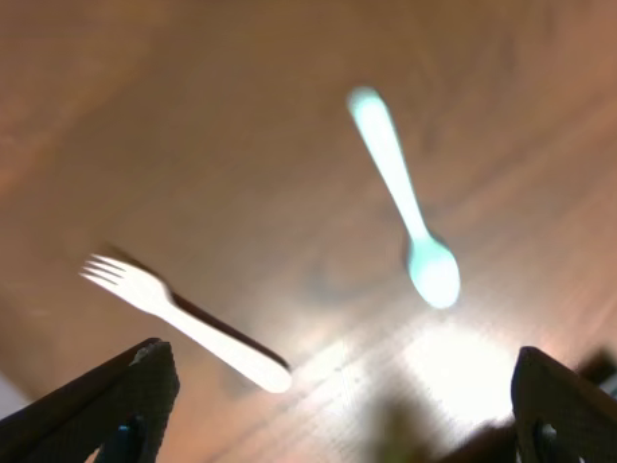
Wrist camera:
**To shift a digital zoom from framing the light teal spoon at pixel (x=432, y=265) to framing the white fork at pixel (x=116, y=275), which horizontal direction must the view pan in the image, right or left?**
left

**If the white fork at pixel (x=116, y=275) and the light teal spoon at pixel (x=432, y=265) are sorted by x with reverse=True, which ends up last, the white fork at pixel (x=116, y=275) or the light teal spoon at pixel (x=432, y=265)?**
the white fork

